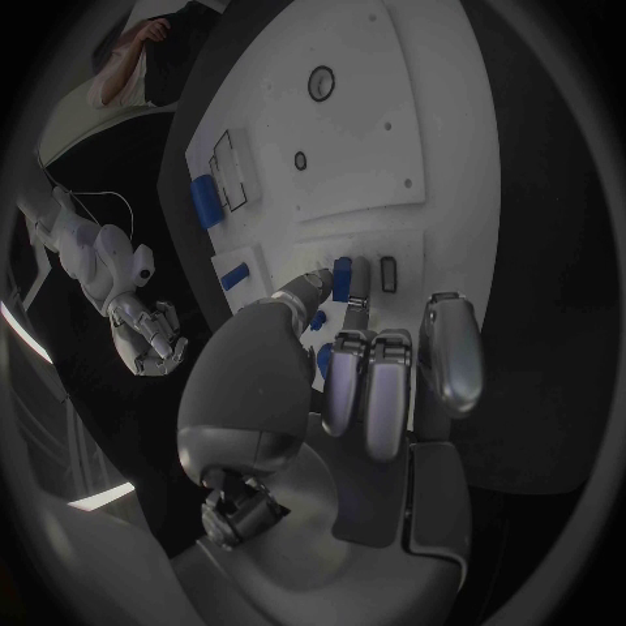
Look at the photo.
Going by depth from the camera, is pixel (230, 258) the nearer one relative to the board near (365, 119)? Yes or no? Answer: no
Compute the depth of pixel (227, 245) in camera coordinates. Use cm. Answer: 25.6 cm
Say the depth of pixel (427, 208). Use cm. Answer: 9.5 cm
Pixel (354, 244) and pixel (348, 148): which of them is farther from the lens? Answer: pixel (354, 244)
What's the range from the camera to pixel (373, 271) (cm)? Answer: 13.2 cm
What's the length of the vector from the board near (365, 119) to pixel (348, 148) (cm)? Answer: 2.0 cm
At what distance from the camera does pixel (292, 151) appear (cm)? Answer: 12.1 cm
